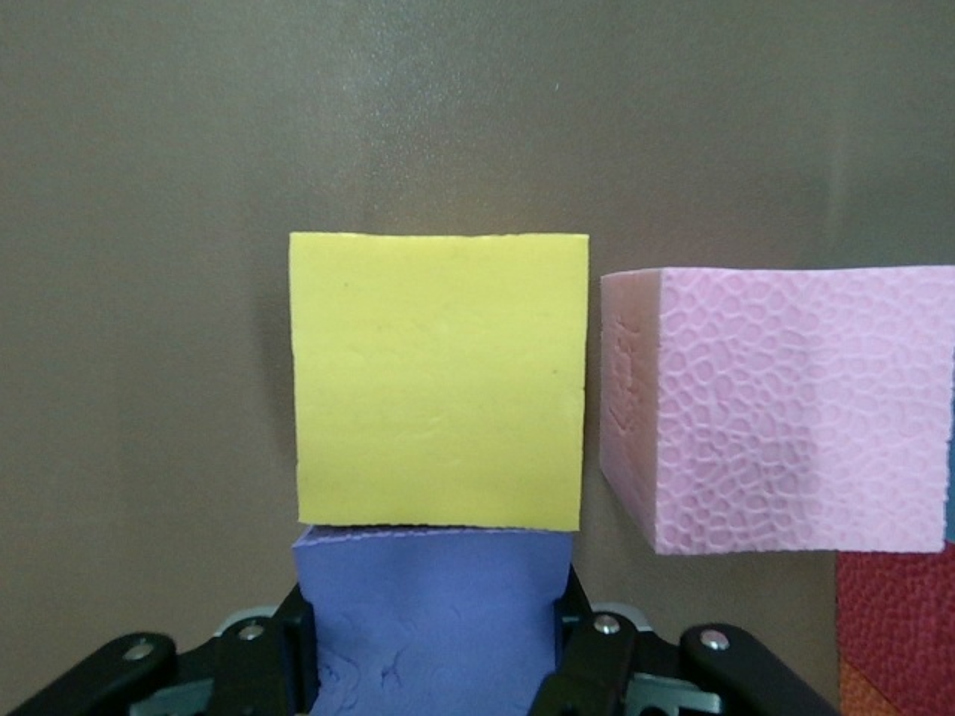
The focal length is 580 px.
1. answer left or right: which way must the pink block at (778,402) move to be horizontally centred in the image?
left
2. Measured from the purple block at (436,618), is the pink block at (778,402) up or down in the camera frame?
up
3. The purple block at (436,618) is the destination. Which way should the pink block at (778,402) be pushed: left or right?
left
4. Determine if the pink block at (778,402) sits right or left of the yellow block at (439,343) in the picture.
right
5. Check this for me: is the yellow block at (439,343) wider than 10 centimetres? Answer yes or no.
no
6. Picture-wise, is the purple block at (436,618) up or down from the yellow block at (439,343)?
down
